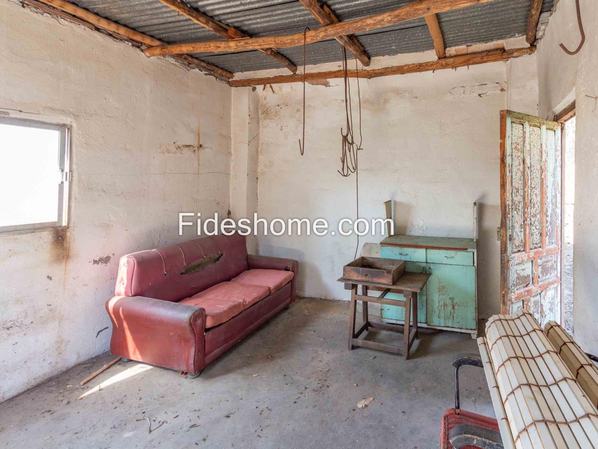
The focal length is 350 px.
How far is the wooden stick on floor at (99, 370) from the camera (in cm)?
294.4
